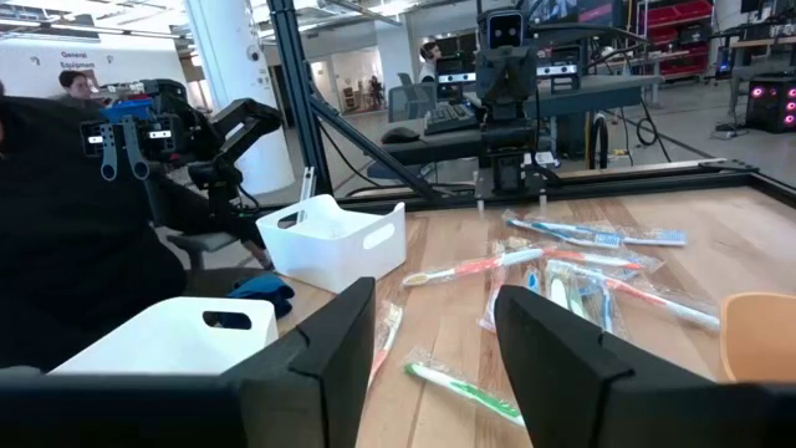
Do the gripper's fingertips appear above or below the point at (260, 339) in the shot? above
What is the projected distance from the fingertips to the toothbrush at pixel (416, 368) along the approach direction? approximately 0.189 m
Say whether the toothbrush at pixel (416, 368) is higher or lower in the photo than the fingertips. lower
